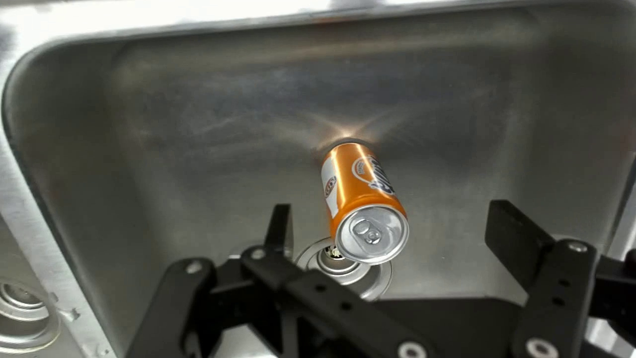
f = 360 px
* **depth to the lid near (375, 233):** 26.1 cm
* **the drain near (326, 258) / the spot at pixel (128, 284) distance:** 22.1 cm
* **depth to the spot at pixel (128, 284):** 28.2 cm
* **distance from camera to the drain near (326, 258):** 43.9 cm
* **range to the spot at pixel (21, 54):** 16.7 cm
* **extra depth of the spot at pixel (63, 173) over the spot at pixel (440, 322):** 13.3 cm
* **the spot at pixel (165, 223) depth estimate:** 34.8 cm
